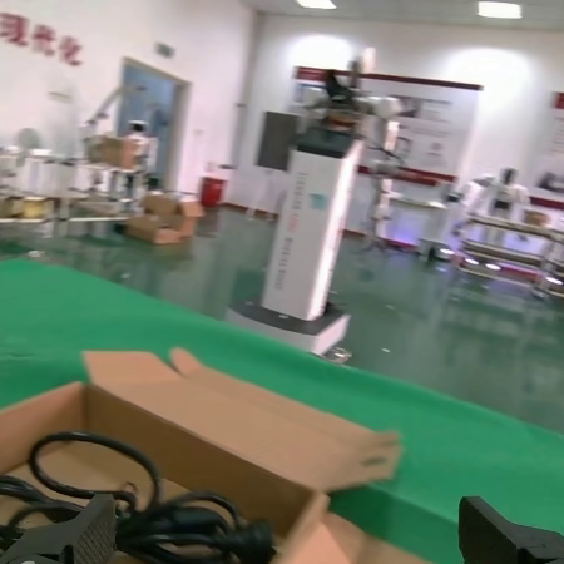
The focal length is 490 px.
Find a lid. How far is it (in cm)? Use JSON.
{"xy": [317, 450], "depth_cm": 48.8}
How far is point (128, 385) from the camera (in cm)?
49.6
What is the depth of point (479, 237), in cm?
574.6
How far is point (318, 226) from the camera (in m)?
2.420
